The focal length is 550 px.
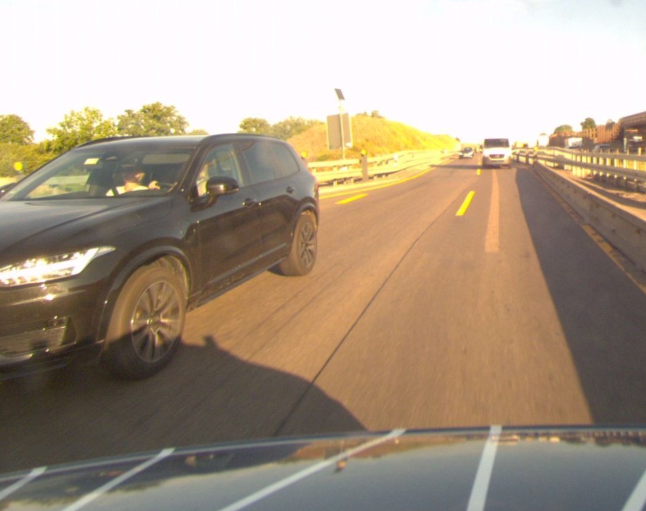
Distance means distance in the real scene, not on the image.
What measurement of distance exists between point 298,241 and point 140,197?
5.56ft

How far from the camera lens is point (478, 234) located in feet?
33.3

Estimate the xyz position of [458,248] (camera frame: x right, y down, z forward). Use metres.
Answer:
(2.23, -0.06, 8.92)

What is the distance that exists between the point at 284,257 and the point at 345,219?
715 centimetres

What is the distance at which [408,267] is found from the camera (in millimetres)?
7902

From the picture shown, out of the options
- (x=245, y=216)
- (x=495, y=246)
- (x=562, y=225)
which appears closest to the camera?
(x=245, y=216)

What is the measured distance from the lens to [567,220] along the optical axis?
11.0 metres

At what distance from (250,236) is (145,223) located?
1.25 meters

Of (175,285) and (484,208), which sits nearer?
(175,285)

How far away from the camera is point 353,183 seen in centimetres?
2501

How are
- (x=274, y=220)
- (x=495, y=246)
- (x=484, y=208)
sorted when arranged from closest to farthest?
(x=274, y=220) < (x=495, y=246) < (x=484, y=208)

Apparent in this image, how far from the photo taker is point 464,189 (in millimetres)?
19876

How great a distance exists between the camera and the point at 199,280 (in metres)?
5.12

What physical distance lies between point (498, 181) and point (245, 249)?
19920mm

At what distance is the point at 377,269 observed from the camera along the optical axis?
7906 millimetres

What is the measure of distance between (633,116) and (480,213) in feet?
213

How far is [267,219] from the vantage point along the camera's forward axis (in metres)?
6.25

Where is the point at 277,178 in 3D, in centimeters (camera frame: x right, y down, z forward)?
(-47, -91, 688)

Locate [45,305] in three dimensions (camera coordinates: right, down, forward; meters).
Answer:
(-1.53, 0.24, 4.05)

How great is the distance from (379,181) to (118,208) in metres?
21.0

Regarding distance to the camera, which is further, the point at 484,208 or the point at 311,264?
the point at 484,208

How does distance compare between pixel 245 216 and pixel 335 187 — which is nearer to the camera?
pixel 245 216

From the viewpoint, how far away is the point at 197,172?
555 cm
